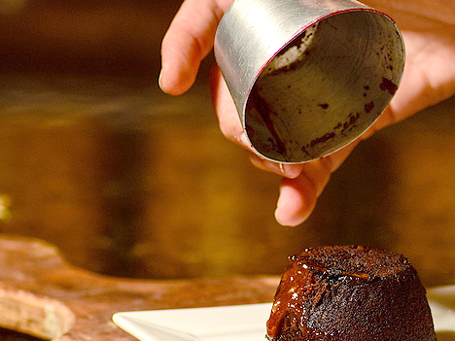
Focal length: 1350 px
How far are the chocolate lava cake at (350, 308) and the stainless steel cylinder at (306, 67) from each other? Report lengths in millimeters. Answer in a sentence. As the crow flies, the chocolate lava cake at (350, 308) to the stainless steel cylinder at (306, 67) is 111 millimeters.
